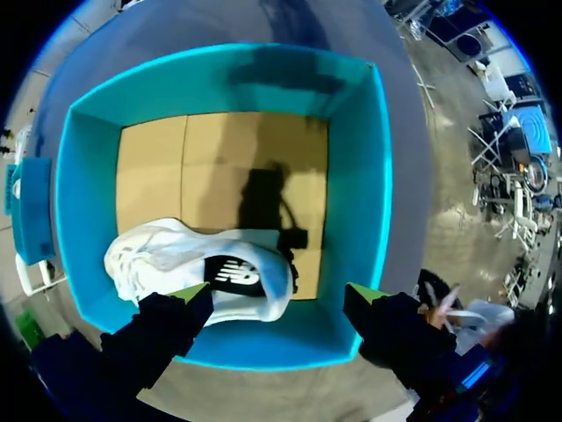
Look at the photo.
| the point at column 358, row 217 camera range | 0.165 m |
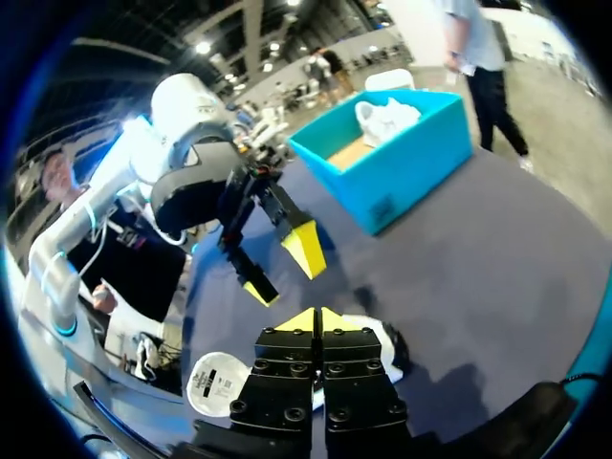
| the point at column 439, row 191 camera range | 0.321 m |
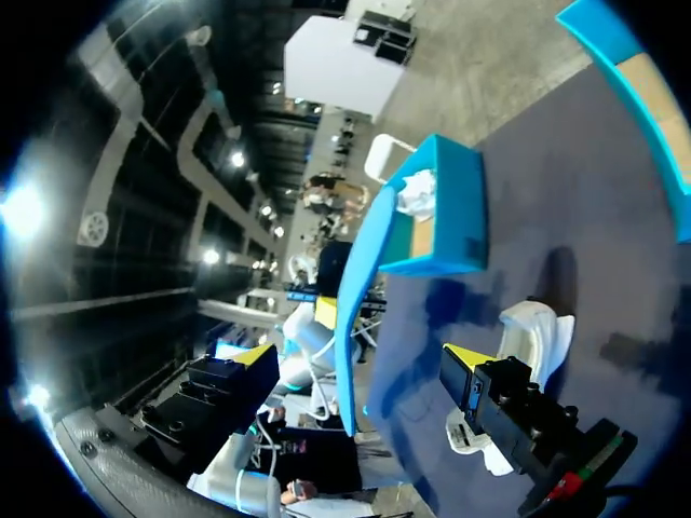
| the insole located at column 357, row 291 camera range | 0.176 m |
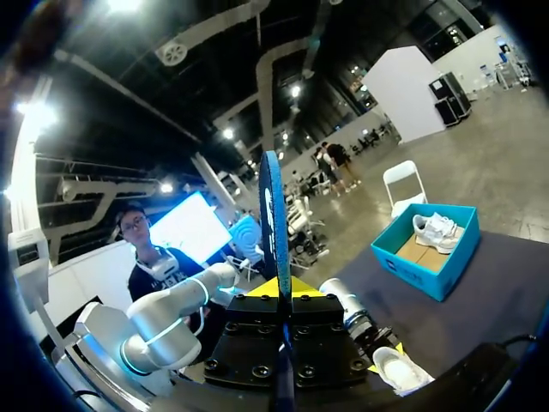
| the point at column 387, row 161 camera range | 4.788 m |
